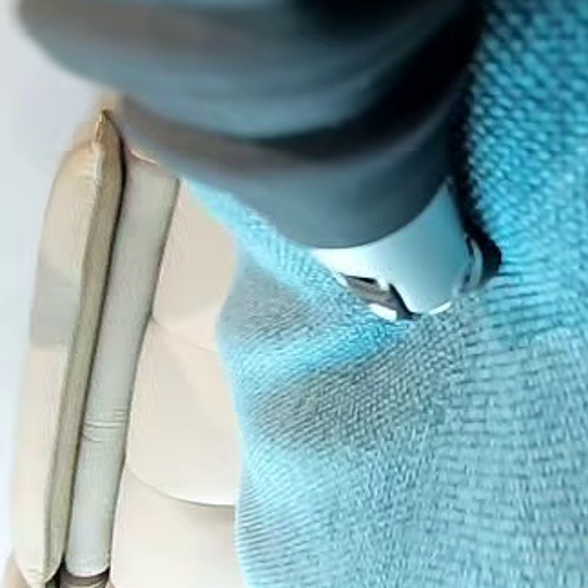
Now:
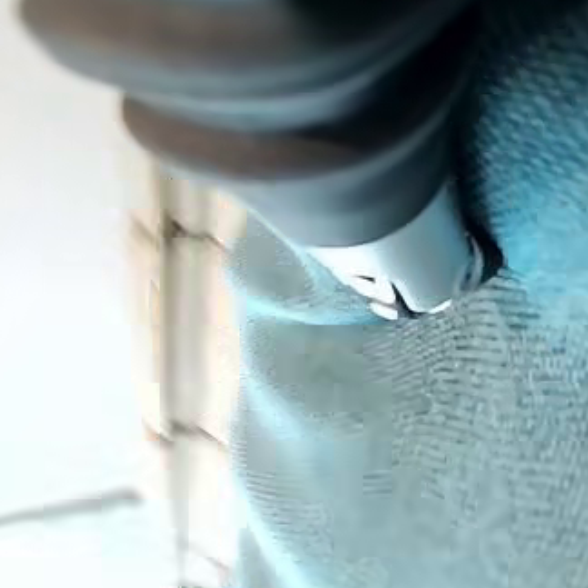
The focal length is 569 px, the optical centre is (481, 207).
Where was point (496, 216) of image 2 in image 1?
moved
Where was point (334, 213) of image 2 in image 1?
moved
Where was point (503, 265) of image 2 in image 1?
moved
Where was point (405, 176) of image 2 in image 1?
on the gripper
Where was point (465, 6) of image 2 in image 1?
on the gripper
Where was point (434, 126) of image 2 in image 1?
on the gripper
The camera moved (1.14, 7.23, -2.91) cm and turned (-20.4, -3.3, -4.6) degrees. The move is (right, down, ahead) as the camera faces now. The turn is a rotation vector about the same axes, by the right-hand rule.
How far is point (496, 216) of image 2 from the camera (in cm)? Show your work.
In image 1: it moved, so can't triangulate
Depth ≈ 9.2 cm
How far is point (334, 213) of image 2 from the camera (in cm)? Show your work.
In image 1: it moved, so can't triangulate
Depth ≈ 7.7 cm
